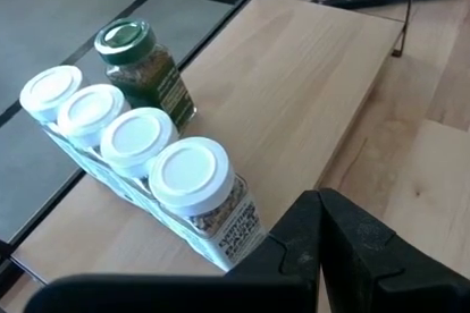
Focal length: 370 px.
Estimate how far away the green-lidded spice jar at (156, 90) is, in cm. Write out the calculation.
True span ≈ 10.9 cm
Edges: (109, 25), (184, 127)
Apparent span = √((184 − 109)² + (127 − 25)²) = 127 px
Depth = focal length × true span / apparent span = 370 × 10.9 / 127 = 31.8 cm
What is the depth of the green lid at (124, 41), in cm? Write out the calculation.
True span ≈ 4.1 cm
Edges: (100, 53), (150, 29)
Apparent span = √((150 − 100)² + (53 − 29)²) = 55 px
Depth = focal length × true span / apparent span = 370 × 4.1 / 55 = 27.6 cm
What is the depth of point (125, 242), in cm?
29.9
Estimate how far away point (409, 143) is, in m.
0.371
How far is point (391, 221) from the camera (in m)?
0.325
